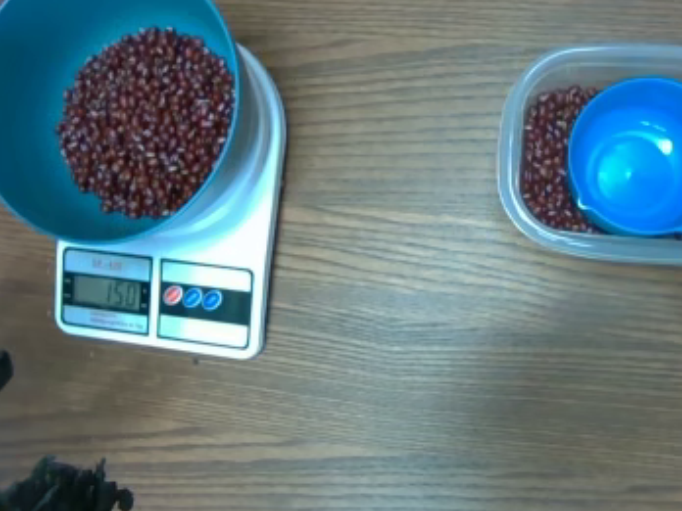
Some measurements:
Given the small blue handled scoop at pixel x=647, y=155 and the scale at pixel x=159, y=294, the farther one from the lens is the scale.
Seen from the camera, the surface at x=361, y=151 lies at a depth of 44.5 cm.
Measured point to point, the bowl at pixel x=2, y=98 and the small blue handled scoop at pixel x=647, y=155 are 39.5 cm apart.
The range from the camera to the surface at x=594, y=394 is 39.7 cm.
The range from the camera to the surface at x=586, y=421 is 39.7 cm.
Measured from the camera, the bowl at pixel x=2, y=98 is 41.3 cm away.
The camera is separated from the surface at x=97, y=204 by 43.4 cm.
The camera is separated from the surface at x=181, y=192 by 41.8 cm.
